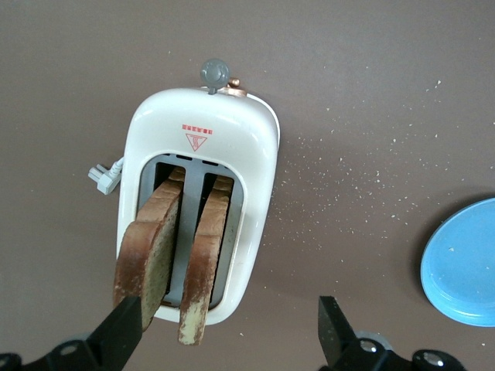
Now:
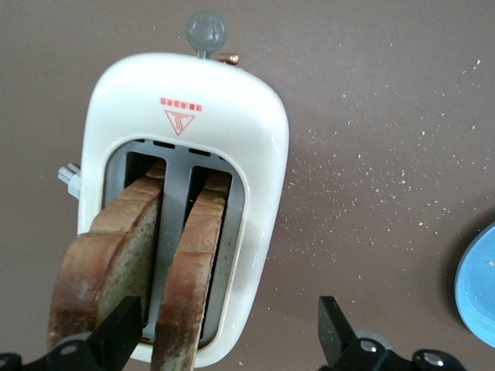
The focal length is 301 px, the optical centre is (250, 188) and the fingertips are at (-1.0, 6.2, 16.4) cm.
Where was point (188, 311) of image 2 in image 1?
[205, 273]
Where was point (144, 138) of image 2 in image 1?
[169, 153]
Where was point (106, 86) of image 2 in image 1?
[142, 116]
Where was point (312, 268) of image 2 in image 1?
[302, 253]
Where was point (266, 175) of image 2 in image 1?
[259, 180]
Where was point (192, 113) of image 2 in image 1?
[205, 135]
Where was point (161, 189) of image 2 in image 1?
[181, 190]
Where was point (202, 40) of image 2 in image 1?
[212, 80]
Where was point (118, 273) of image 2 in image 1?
[155, 250]
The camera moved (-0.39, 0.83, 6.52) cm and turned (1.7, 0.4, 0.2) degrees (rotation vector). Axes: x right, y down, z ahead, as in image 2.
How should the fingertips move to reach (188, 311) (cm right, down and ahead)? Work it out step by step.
In image 1: (205, 273)
Lens distortion: small
With the camera's turn undone = (205, 273) rotated by (-1.7, -0.4, -0.2) degrees = (203, 283)
Shift in y = 283 - 311 = -28 px
Pixels from centre = 283 - 188 = 95 px
Depth = (focal length * move down - pixels from centre * move ahead) / shift = (301 * 0.83 - 95 * 6.52) / (-28) = (249.83 - 619.4) / (-28) = -369.57 / (-28) = 13.2 cm
Right of the camera = (x - centre x) * depth / focal length = (188 - 250) * 13.2 / 301 = -2.7 cm
Down from the camera = (y - centre y) * depth / focal length = (311 - 188) * 13.2 / 301 = 5.4 cm
From the fingertips = (right, down, depth) - fingertips = (-2.7, 5.4, 13.2) - (-1.0, 6.2, 16.4) = (-1.7, -0.8, -3.2) cm
Between the fingers? maybe
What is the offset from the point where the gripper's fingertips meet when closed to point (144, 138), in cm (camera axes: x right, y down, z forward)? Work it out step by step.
In image 1: (169, 153)
Lens distortion: small
With the camera's turn undone = (169, 153) rotated by (-1.7, -0.4, -0.2) degrees = (167, 162)
Shift in y = 162 - 138 = 24 px
Pixels from centre = 162 - 188 = -26 px
Depth = (focal length * move down - pixels from centre * move ahead) / shift = (301 * 0.83 - (-26) * 6.52) / 24 = (249.83 - (-169.52)) / 24 = 419.35 / 24 = 17.5 cm
Right of the camera = (x - centre x) * depth / focal length = (144 - 250) * 17.5 / 301 = -6.2 cm
Down from the camera = (y - centre y) * depth / focal length = (138 - 188) * 17.5 / 301 = -2.9 cm
From the fingertips = (right, down, depth) - fingertips = (-6.2, -2.9, 17.5) - (-1.0, 6.2, 16.4) = (-5.2, -9.1, 1.1) cm
Between the fingers? no
